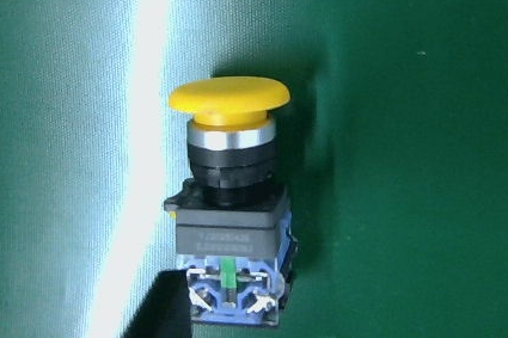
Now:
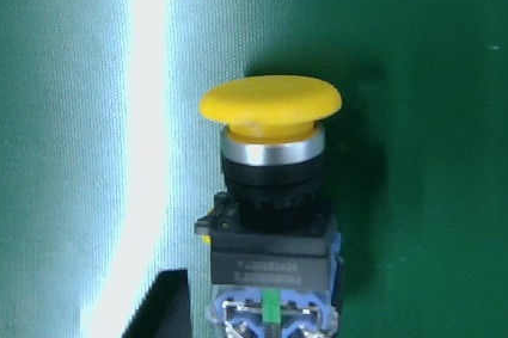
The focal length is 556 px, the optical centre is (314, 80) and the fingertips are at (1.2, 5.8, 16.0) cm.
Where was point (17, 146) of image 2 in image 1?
[17, 139]
